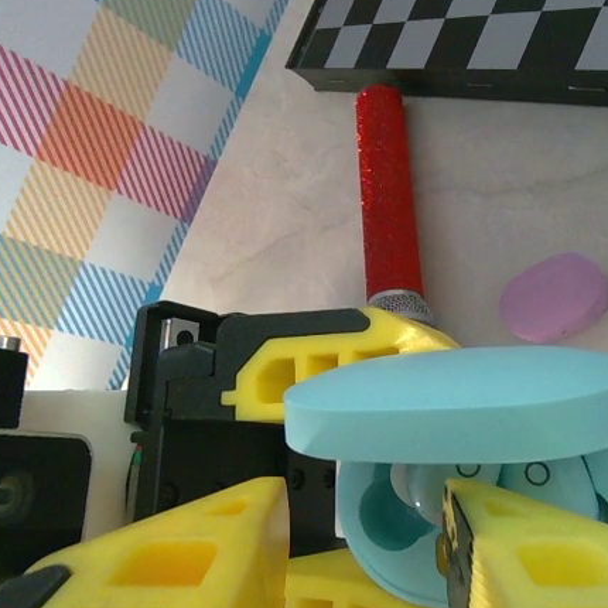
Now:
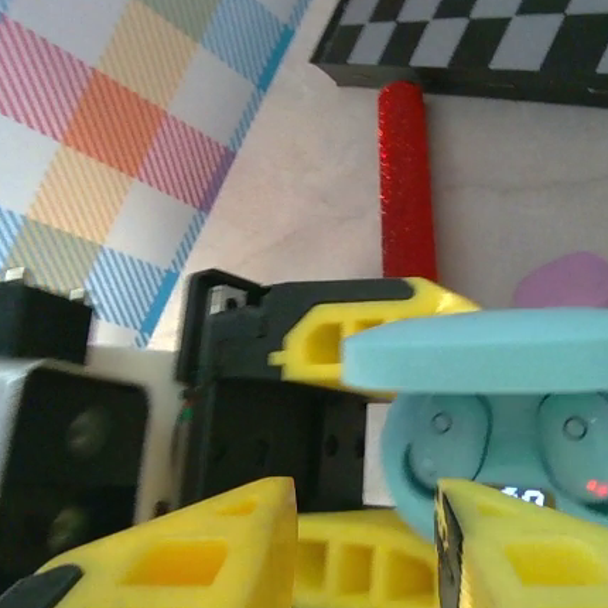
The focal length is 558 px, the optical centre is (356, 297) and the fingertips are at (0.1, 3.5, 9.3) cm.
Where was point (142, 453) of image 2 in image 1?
[87, 502]
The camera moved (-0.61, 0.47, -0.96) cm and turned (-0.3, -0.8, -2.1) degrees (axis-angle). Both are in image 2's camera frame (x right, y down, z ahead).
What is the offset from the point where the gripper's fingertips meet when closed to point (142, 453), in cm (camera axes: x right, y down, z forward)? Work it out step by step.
In image 1: (87, 502)
Lens distortion: small
With the camera's turn undone = (87, 502) rotated by (0.3, 0.8, 2.1) degrees = (90, 488)
Parallax in x = 90 - 142 = -52 px
Pixels from centre = 90 - 356 = -266 px
Depth = (focal length × move right - pixels from centre × move ahead) / parallax = (558 × (-0.61) - (-266) × (-0.96)) / (-52) = (-340.38 - 255.36) / (-52) = -595.74 / (-52) = 11.5 cm
Right of the camera = (x - centre x) × depth / focal length = (142 - 356) × 11.5 / 558 = -4.4 cm
Down from the camera = (y - centre y) × depth / focal length = (453 - 297) × 11.5 / 558 = 3.2 cm
Offset = (right, down, depth) - fingertips = (-4.4, 3.2, 11.5) - (0.1, 3.5, 9.3) = (-4.5, -0.3, 2.2) cm
Between the fingers? no
